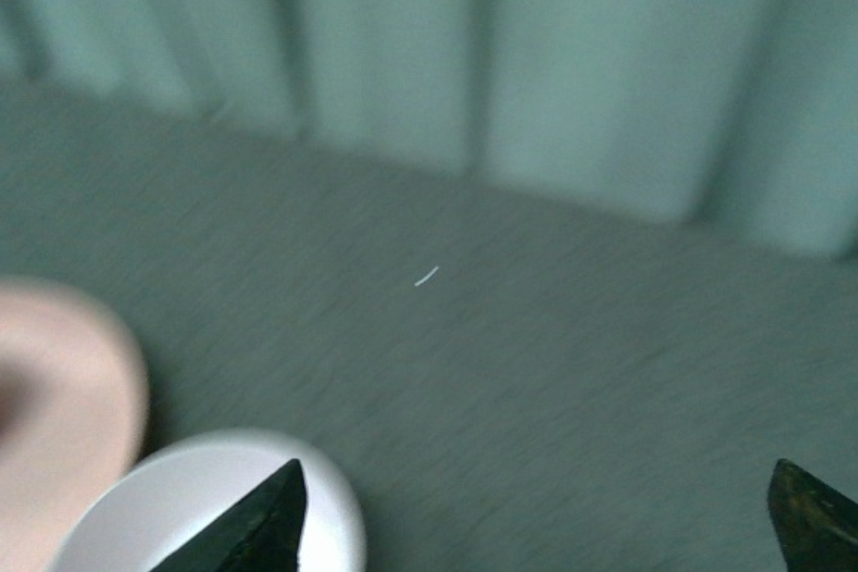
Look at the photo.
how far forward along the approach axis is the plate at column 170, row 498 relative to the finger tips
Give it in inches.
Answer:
~4.6 in
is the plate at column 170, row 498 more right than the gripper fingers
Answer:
no
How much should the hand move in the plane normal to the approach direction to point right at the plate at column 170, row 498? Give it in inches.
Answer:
5.7 in to the left; 4.8 in down
